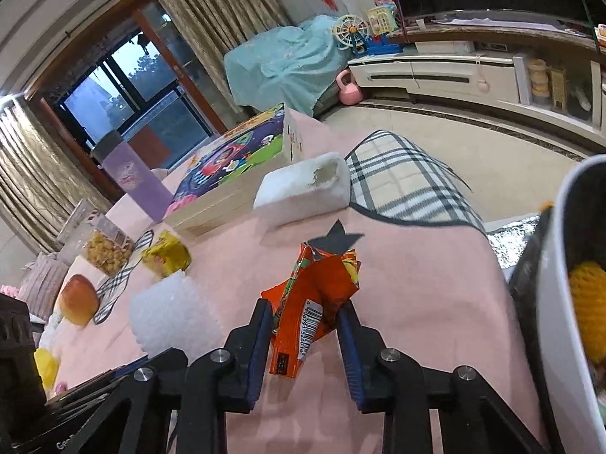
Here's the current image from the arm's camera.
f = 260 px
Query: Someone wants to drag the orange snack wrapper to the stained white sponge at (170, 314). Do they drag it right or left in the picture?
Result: Left.
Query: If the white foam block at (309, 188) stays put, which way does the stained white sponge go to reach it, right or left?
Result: Right.
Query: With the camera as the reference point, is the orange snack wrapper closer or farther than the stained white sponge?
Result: Closer.
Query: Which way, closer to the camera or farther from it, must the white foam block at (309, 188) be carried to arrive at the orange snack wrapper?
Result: Closer.
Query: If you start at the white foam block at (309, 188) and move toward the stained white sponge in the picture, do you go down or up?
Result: Down.
